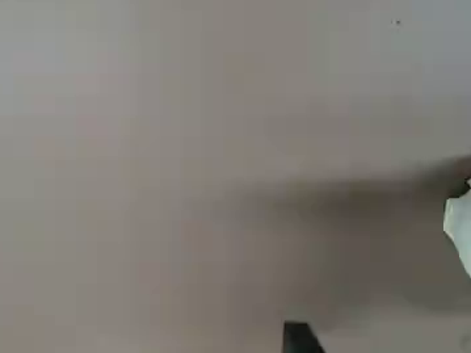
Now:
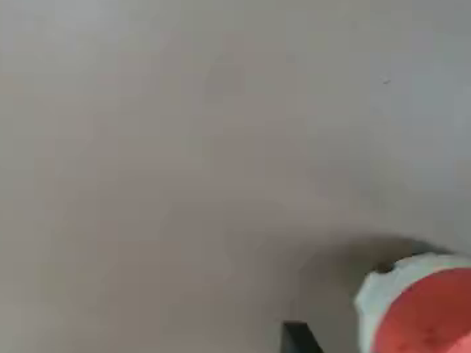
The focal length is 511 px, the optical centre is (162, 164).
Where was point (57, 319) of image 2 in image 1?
[172, 347]
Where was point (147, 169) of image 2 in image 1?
[207, 180]
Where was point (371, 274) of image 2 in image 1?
[449, 201]
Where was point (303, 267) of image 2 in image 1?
[382, 217]
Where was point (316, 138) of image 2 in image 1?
[351, 96]
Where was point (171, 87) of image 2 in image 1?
[202, 98]
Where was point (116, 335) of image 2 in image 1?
[231, 342]
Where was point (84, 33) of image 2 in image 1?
[108, 79]
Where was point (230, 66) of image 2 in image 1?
[249, 60]
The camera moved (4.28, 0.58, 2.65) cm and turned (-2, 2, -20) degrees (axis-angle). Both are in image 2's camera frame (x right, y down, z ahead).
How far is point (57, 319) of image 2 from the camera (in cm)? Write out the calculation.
In image 1: (172, 347)
Lens distortion: small
Without the rotation = (172, 347) rotated by (2, -2, 20) degrees = (95, 317)
Parallax in x = 95 − 57 = 38 px
Pixels from centre = 95 − 162 = -67 px
Depth = (focal length × move right − pixels from centre × move ahead) / parallax = (511 × 4.28 − (-67) × 2.65) / 38 = (2187.08 − (-177.55)) / 38 = 2364.63 / 38 = 62.2 cm
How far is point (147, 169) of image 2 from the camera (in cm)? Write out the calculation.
In image 1: (207, 180)
Lens distortion: small
Without the rotation = (207, 180) rotated by (2, -2, 20) degrees = (184, 174)
Parallax in x = 184 − 147 = 37 px
Pixels from centre = 184 − 162 = 22 px
Depth = (focal length × move right − pixels from centre × move ahead) / parallax = (511 × 4.28 − 22 × 2.65) / 37 = (2187.08 − 58.3) / 37 = 2128.78 / 37 = 57.5 cm
